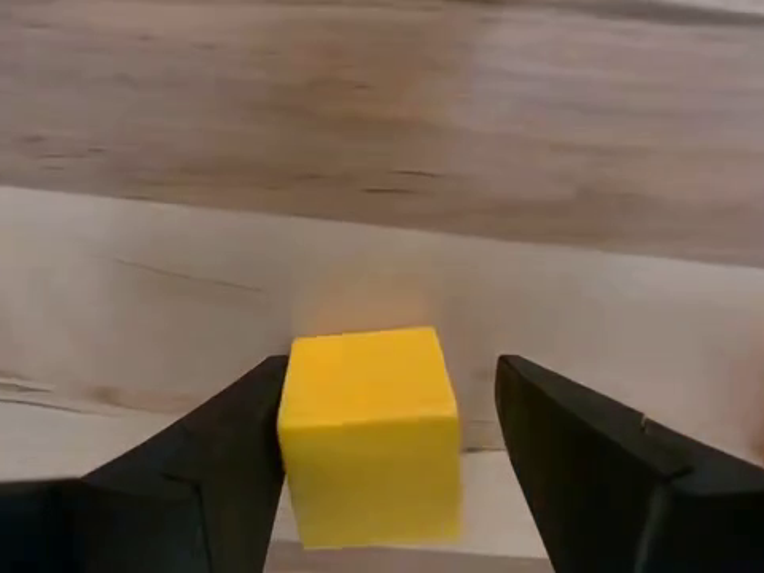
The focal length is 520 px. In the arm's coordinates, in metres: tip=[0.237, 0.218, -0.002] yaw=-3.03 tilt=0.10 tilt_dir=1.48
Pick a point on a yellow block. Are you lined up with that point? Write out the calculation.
Yellow block: at (366, 430)
Where the gripper would land: (402, 375)
Offset right in the image ≈ -0.008 m
Offset up in the image ≈ 0.008 m (measured parallel to the ground, though from here the point appears below the landing spot)
Image right, in the arm's axes = (cos(yaw), sin(yaw)) = (cos(-3.03), sin(-3.03)) = (-0.994, -0.111)
Image up, in the arm's axes = (-sin(yaw), cos(yaw)) = (0.111, -0.994)
Move = offset right × image right + offset up × image up = -0.008 × (-0.994, -0.111) + 0.008 × (0.111, -0.994) = (0.009, -0.007) m
Goal = tip + move = (0.237, 0.218) + (0.009, -0.007) = (0.246, 0.211) m
Distance to move = √(0.009² + (-0.007)²) = 0.011 m
Lined up (within 0.02 m)? 0.011 < 0.02, so yes
